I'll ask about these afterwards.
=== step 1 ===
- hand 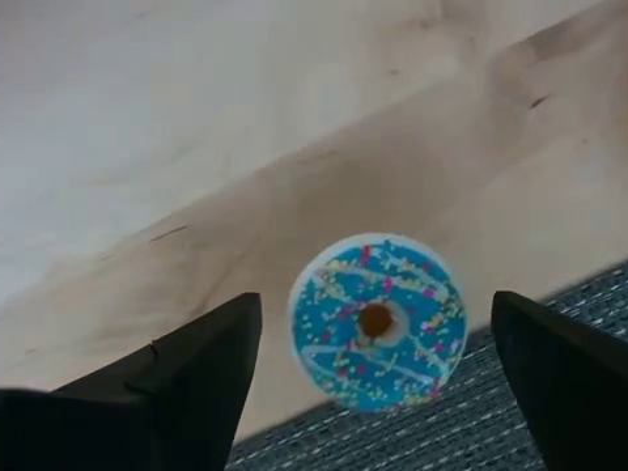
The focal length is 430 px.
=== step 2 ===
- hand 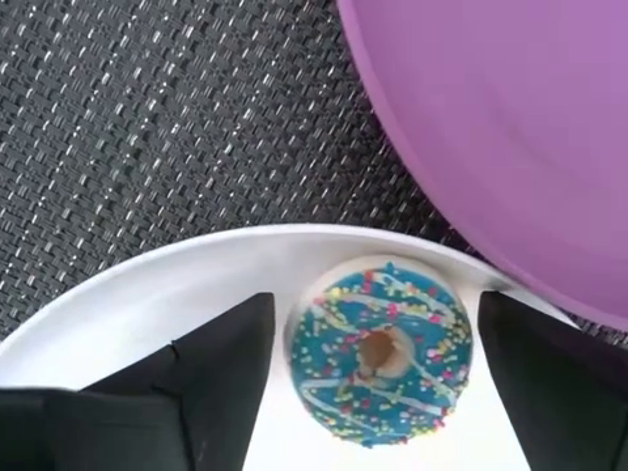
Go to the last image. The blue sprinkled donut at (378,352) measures 4 centimeters across.
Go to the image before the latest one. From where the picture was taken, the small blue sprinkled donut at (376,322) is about 11 centimeters away.
